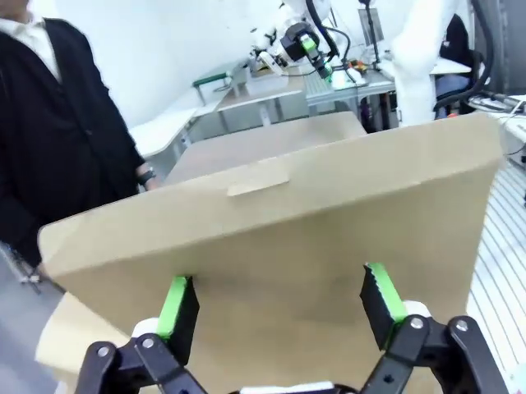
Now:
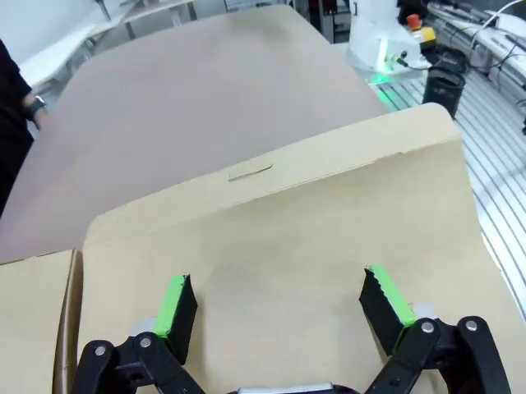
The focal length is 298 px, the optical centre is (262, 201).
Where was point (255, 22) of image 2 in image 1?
[324, 128]
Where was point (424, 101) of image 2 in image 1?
hidden
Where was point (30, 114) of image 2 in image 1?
[142, 180]
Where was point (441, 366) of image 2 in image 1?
on the gripper
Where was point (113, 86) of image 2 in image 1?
[216, 169]
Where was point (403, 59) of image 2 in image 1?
hidden
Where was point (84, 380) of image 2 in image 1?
on the gripper
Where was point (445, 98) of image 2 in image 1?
hidden
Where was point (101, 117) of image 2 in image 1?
hidden
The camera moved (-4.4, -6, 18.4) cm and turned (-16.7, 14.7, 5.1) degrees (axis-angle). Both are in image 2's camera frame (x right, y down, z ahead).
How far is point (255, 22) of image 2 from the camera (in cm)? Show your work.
Same point in image 1: (324, 128)
Lens distortion: too large to triangulate
Depth by eye: about 59.2 cm
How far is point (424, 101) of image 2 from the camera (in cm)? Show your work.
Same point in image 1: hidden, so can't triangulate
Depth by eye: about 52.8 cm
